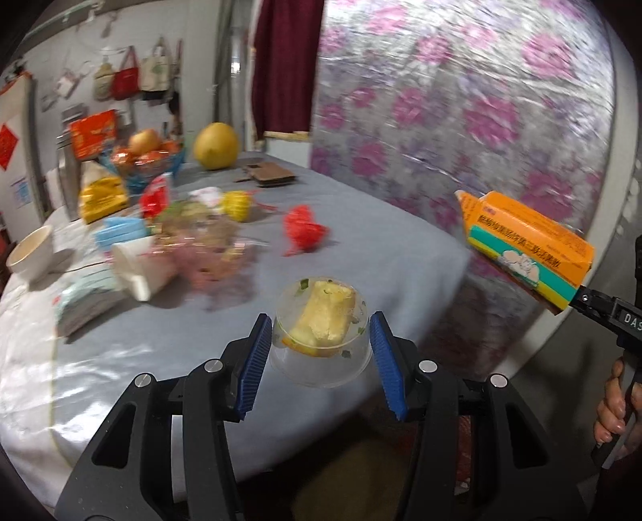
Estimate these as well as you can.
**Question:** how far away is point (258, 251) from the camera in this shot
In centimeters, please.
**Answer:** 29.7 centimeters

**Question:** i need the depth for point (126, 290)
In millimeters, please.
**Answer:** 214 millimeters

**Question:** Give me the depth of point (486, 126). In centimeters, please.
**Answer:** 35.0 centimeters

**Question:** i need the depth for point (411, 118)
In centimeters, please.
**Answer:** 48.3 centimeters

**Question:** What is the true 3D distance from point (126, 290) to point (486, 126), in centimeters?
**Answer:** 62.8 centimeters

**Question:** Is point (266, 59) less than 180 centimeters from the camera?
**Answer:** yes

